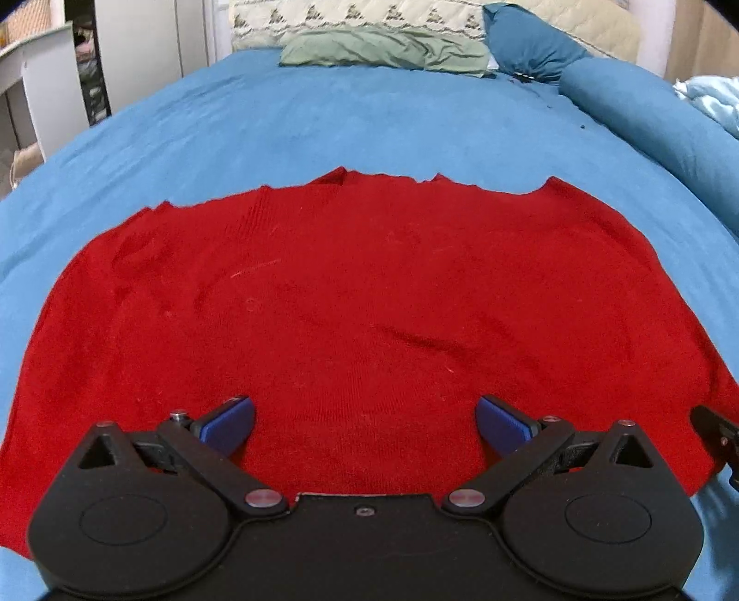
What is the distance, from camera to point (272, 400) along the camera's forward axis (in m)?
0.13

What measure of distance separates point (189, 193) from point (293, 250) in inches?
5.36

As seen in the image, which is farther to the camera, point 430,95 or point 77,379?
point 430,95

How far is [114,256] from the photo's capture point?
0.18 m

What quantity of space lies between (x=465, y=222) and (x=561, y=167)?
9.50 inches

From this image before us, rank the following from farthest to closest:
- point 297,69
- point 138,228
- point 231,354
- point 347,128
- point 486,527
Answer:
point 297,69 → point 347,128 → point 138,228 → point 231,354 → point 486,527

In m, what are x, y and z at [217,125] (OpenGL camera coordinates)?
(-0.197, 0.258, -0.373)

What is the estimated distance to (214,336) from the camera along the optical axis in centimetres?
15.1

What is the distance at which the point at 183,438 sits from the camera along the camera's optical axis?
0.262ft

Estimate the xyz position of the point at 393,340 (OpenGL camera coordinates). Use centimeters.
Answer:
(1.2, -1.0, -15.5)

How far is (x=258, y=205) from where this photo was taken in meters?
0.23

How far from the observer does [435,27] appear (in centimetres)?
92.5

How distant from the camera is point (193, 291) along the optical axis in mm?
169

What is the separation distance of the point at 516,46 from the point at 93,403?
1.41 m

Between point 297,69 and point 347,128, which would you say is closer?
point 347,128

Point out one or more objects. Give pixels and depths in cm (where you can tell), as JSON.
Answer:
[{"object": "blue bed sheet", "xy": [369, 120], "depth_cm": 37.9}, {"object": "green pillow", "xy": [388, 48], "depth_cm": 74.4}, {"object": "red knit garment", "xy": [360, 301], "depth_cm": 17.1}, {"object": "dark blue pillow", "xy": [530, 41]}]

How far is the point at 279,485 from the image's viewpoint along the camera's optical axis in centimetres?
11.1

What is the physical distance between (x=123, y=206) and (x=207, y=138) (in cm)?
15.4
